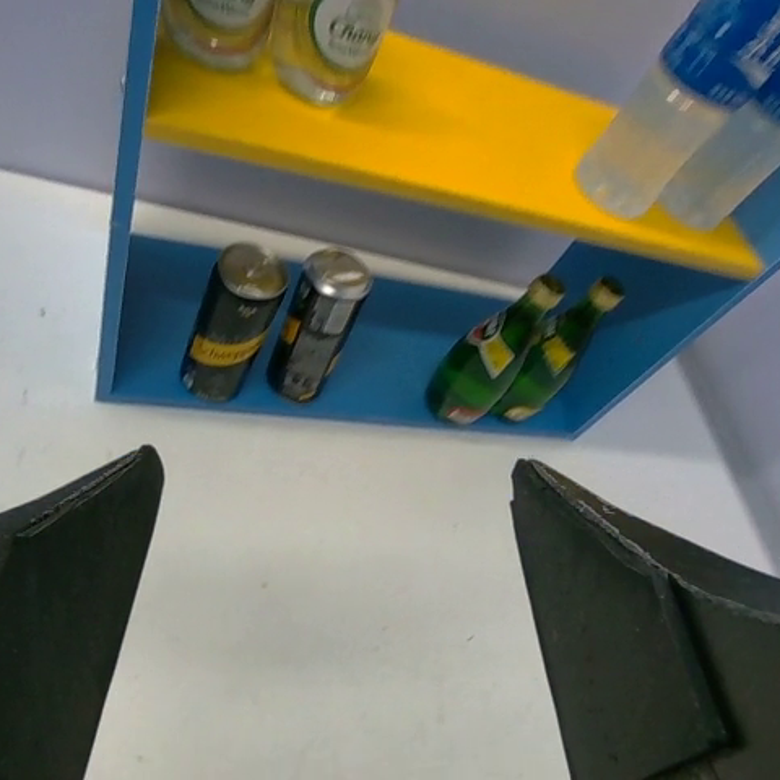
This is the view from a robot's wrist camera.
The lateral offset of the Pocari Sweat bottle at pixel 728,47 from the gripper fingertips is 224 mm to the right.
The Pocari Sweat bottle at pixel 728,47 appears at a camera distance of 379 mm.
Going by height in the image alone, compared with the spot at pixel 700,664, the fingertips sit higher.
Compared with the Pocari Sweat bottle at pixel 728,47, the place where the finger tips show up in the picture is lower.
